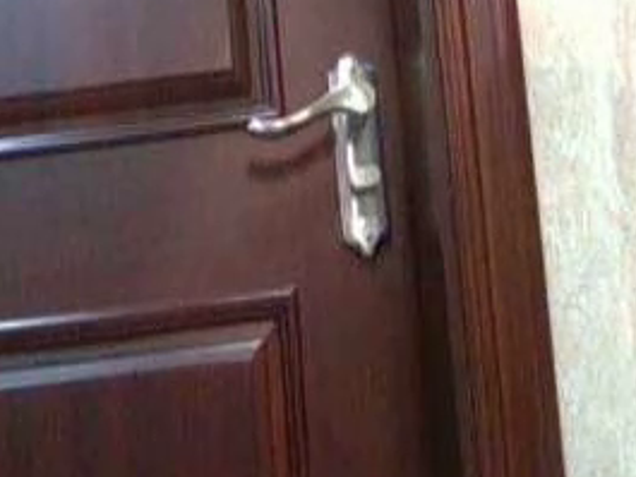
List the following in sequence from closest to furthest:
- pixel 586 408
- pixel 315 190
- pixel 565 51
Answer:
pixel 586 408 < pixel 565 51 < pixel 315 190

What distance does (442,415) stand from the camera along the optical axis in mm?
666

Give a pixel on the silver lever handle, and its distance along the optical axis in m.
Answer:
[349, 97], 0.751 m

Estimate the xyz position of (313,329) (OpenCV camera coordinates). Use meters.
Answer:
(-0.005, 0.063, 0.720)

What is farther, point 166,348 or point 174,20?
point 174,20

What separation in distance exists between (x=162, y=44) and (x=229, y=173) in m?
0.12

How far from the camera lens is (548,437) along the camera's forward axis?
61.4cm

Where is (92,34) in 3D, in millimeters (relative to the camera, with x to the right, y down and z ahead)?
(-219, -148, 752)

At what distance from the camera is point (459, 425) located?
2.097 ft

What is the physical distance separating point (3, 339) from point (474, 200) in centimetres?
42.6

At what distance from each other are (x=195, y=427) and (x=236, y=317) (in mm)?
85

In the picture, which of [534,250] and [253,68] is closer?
[534,250]

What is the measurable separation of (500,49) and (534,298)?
0.507ft

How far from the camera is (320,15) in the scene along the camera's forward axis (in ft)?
2.53

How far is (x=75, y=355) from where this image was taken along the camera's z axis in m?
0.70

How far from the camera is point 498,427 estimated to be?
2.025 ft

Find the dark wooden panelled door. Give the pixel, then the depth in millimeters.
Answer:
(70, 231), 717 millimeters

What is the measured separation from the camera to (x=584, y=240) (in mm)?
657

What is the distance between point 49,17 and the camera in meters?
0.75
